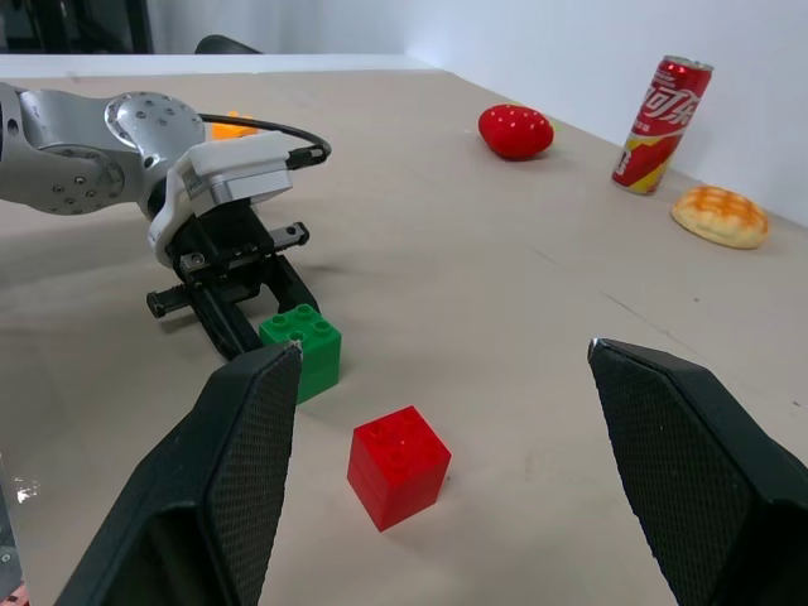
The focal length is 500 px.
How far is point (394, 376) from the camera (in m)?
0.285
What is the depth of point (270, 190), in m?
0.240
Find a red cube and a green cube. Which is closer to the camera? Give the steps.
Red cube: at (399, 460), depth ≈ 19.6 cm
Green cube: at (301, 325), depth ≈ 25.9 cm
Compare the depths: 19.6 < 25.9
Closer to the camera: red cube
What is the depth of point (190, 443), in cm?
6.4
